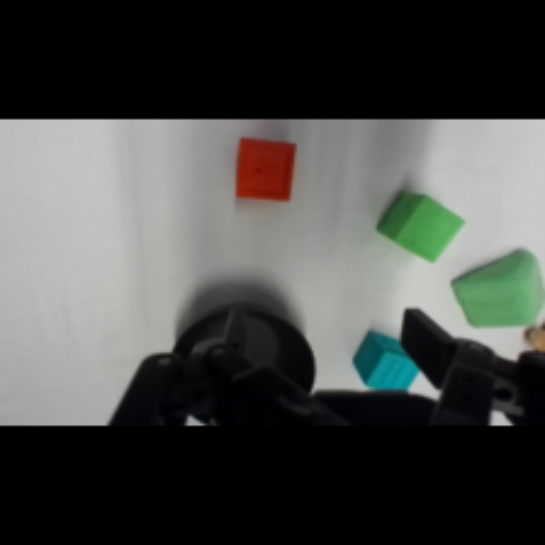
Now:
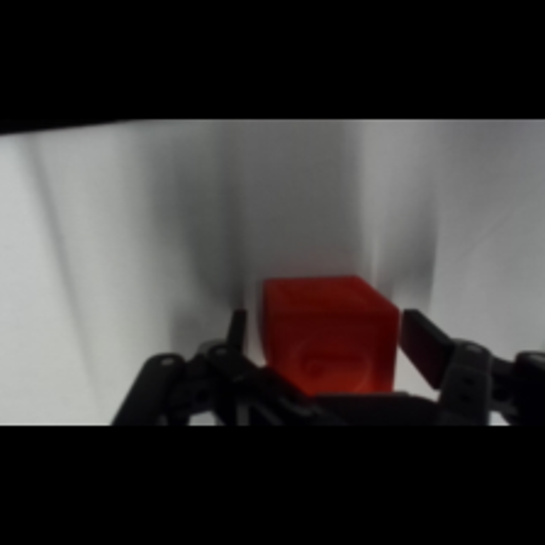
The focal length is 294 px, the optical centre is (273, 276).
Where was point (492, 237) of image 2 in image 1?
[359, 136]
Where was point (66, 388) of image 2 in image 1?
[133, 191]
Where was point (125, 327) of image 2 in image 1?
[169, 159]
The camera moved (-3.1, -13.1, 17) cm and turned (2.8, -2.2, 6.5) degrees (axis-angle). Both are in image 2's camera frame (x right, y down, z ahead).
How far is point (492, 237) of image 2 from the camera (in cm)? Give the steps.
In image 1: (359, 136)
Lens distortion: small
Corrected for the turn = (359, 136) rotated by (-2.8, 2.2, -6.5) degrees = (354, 143)
Shift in x = 354 - 492 = -138 px
Pixels from centre = 354 - 273 = 81 px
Depth = (focal length × move right - pixels from centre × move ahead) / shift = (294 × (-3.1) - 81 × 17) / (-138) = (-911.4 - 1377) / (-138) = -2288.4 / (-138) = 16.6 cm
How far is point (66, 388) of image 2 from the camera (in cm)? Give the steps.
In image 1: (133, 191)
Lens distortion: small
Corrected for the turn = (133, 191) rotated by (-2.8, 2.2, -6.5) degrees = (140, 223)
Shift in y = 223 - 388 = -165 px
Pixels from centre = 223 - 276 = -53 px
Depth = (focal length × move down - pixels from centre × move ahead) / shift = (294 × (-13.1) - (-53) × 17) / (-165) = (-3851.4 - (-901)) / (-165) = -2950.4 / (-165) = 17.9 cm
